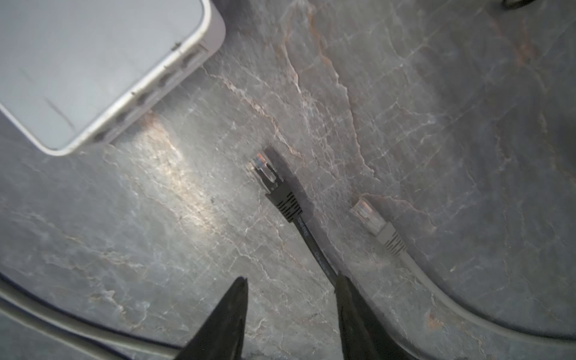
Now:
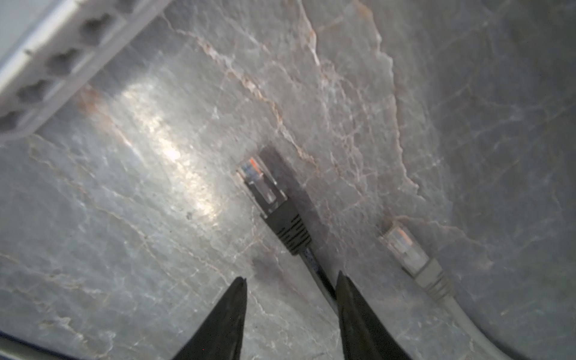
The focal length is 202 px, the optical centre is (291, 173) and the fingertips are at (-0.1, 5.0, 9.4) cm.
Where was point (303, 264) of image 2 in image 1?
[298, 232]
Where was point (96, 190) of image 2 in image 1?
[147, 182]
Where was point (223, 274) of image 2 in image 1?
[237, 245]
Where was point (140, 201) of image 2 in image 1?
[178, 190]
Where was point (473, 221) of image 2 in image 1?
[416, 195]
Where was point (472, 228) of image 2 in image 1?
[416, 200]
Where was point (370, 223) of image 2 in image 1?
[343, 200]
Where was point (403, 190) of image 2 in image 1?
[363, 174]
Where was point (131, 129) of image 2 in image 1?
[176, 138]
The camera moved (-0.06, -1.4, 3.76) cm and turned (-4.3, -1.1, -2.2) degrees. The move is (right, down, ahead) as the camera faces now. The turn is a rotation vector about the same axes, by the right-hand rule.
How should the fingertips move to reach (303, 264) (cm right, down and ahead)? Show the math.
In image 1: (298, 232)
Lens distortion: small
With the camera's turn undone = (298, 232) rotated by (4.3, 1.1, 2.2) degrees = (300, 216)
Parallax in y = 216 − 264 = -48 px
Pixels from centre = 216 − 173 = 43 px
Depth = (focal length × move down − pixels from centre × move ahead) / parallax = (202 × (-1.4) − 43 × 3.76) / (-48) = (-282.8 − 161.68) / (-48) = -444.48 / (-48) = 9.3 cm
Right of the camera ≈ 0.6 cm
Down from the camera ≈ 3.9 cm
From the fingertips = (right, down, depth) − fingertips = (0.6, 3.9, 9.3) − (-0.1, 5.0, 9.4) = (0.7, -1.1, -0.1) cm
Between the fingers? maybe
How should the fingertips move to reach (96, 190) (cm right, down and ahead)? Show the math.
In image 1: (147, 182)
Lens distortion: small
With the camera's turn undone = (147, 182) rotated by (4.3, 1.1, 2.2) degrees = (153, 161)
Parallax in x = 153 − 96 = 57 px
Pixels from centre = 153 − 291 = -138 px
Depth = (focal length × move right − pixels from centre × move ahead) / parallax = (202 × (-0.06) − (-138) × 3.76) / 57 = (-12.12 − (-518.88)) / 57 = 506.76 / 57 = 8.9 cm
Right of the camera = (x − centre x) × depth / focal length = (96 − 291) × 8.9 / 202 = -8.6 cm
Down from the camera = (y − centre y) × depth / focal length = (190 − 173) × 8.9 / 202 = 0.7 cm
From the fingertips = (right, down, depth) − fingertips = (-8.6, 0.7, 8.9) − (-0.1, 5.0, 9.4) = (-8.5, -4.3, -0.5) cm
Between the fingers? no
